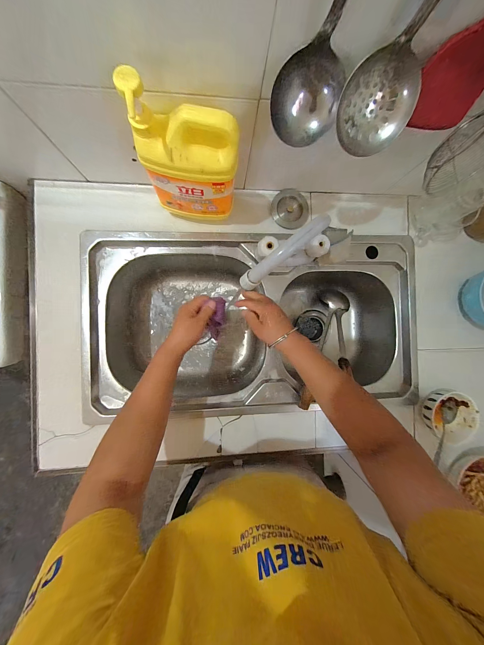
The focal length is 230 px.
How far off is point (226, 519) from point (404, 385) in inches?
19.39

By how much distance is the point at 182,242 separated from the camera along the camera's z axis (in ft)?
1.74

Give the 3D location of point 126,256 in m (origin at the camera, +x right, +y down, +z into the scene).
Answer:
(-0.252, -0.144, 0.501)

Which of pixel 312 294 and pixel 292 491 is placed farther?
pixel 312 294

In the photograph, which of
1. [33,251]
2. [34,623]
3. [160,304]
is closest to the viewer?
[34,623]

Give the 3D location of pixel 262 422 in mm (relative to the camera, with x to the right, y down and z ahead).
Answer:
(45, 221, 509)

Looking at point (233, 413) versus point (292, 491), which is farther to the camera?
point (233, 413)

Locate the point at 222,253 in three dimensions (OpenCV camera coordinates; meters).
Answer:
(-0.046, -0.160, 0.530)

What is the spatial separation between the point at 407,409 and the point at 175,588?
1.839 ft

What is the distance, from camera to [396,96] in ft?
0.92

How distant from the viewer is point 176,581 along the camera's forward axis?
0.21 meters

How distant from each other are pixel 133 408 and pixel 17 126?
63.3 centimetres

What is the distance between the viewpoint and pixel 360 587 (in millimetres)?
188

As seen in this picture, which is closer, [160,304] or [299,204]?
[299,204]

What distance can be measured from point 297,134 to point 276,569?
0.48m

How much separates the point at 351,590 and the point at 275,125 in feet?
1.60

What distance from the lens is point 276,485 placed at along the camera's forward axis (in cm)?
31.4

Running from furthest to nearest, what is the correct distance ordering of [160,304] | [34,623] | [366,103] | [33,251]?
1. [160,304]
2. [33,251]
3. [366,103]
4. [34,623]

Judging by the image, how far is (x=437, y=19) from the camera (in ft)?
0.75

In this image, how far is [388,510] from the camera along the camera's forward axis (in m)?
0.28

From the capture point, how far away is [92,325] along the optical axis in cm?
48.1

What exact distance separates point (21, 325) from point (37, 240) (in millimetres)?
209

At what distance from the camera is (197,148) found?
0.31m
